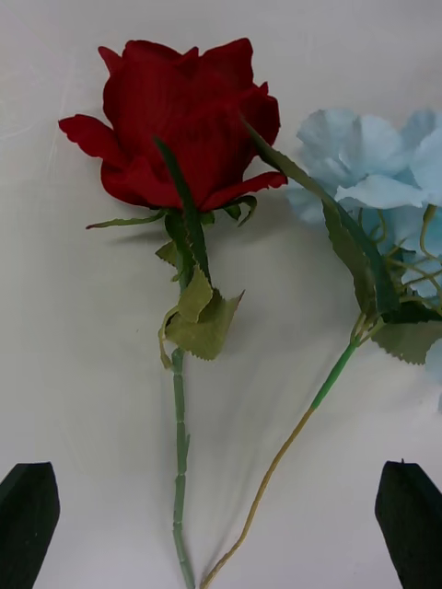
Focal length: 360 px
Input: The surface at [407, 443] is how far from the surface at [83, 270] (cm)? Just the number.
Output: 25.7
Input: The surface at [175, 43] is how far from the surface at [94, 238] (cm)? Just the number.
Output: 10.5
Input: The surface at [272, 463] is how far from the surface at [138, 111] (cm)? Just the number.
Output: 20.2
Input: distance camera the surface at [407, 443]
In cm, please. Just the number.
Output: 26.7
